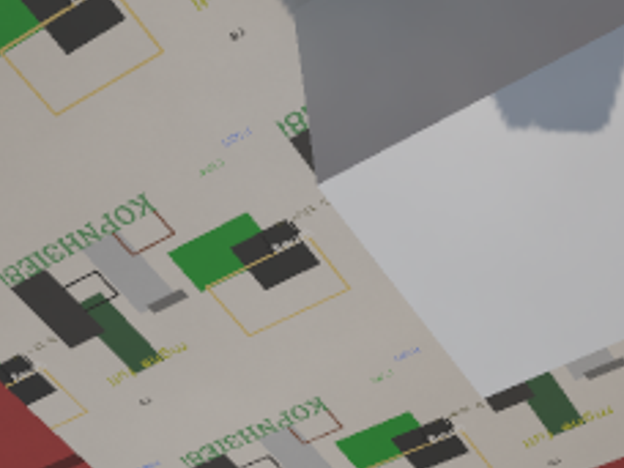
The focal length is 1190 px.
Operator: The surface at <562, 61> — depth? Tell me briefly.
Robot: 12.7 centimeters.
Operator: From where this photo was taken, how far away is the surface at <365, 102>? Tell me briefly.
Robot: About 14.1 centimeters.
Operator: The surface at <562, 61> is how far from the block at <529, 130>? Tell me briefly.
Robot: roughly 0.9 centimeters
